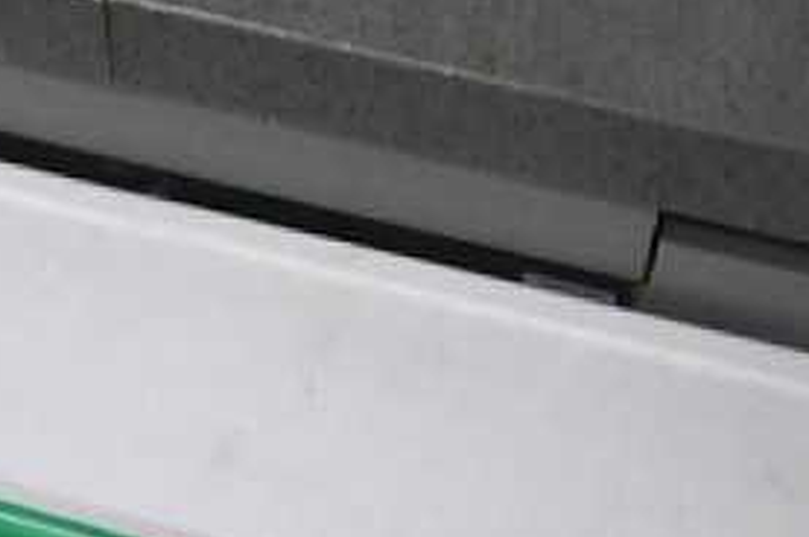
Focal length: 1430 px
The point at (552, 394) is 0.0 inches above the table.
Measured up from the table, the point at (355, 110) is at 2.9 inches.
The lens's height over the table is 15.3 inches.
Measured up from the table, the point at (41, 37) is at 2.9 inches.
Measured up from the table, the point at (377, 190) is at 1.0 inches.
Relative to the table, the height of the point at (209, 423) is 0.0 inches.
